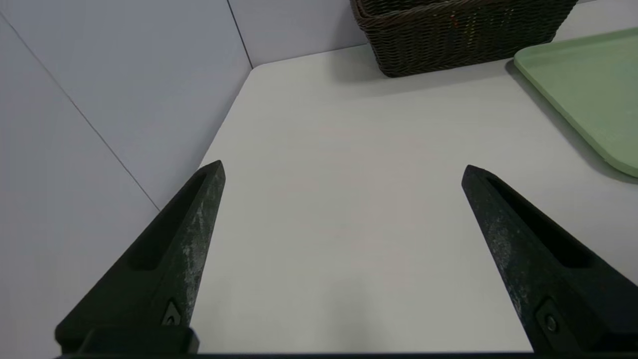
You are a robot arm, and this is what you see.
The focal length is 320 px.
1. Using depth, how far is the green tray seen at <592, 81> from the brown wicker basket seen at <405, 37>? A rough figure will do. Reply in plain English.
221 mm or so.
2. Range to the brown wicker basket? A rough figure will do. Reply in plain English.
Depth: 422 mm.
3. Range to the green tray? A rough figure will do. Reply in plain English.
367 mm, roughly.
